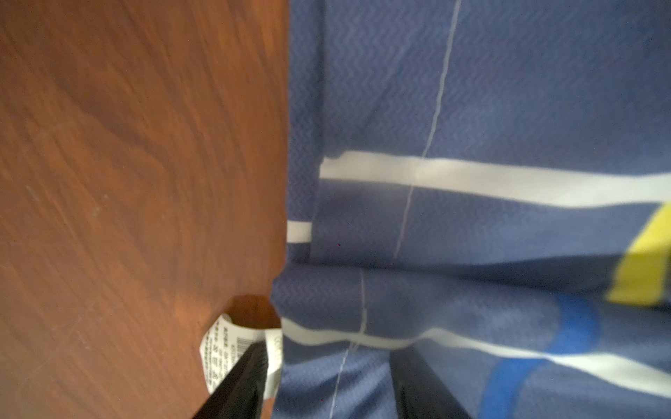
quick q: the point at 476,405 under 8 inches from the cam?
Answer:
Yes.
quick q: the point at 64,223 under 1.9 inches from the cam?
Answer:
No.
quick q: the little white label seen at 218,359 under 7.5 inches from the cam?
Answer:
Yes.
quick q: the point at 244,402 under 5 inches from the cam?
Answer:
Yes.
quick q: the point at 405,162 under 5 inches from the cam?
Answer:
Yes.
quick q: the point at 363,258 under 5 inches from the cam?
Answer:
Yes.
